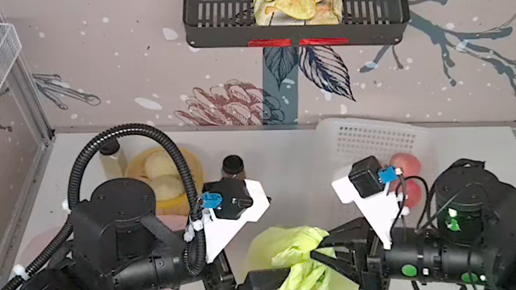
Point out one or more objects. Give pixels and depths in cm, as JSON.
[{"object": "black wire shelf basket", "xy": [219, 8], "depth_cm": 95.8}]
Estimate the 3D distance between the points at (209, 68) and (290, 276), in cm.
76.4
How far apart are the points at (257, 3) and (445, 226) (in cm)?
57.8
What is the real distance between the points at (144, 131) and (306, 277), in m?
0.270
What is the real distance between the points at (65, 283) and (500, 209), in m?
0.394
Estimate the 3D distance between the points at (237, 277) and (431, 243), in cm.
20.6
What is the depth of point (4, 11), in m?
1.032
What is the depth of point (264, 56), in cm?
115.1
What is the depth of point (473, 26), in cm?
110.4
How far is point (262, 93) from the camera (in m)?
1.224
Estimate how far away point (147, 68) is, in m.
1.164
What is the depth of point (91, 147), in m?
0.412
